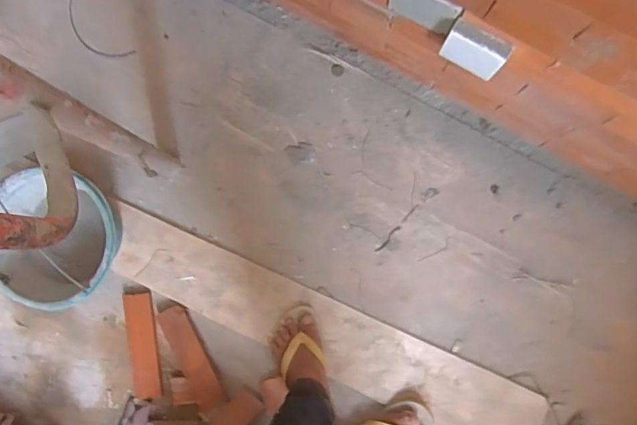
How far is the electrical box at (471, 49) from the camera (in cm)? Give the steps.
Edge pixels: (446, 34), (503, 67)
True size ≈ 9.4 cm
Size in pixels = sqrt((503 - 446)^2 + (67 - 34)^2) = 66 px
Focal length ≈ 510 px
Depth = focal length * true size / size in pixels = 510 * 9.4 / 66 = 72.6 cm
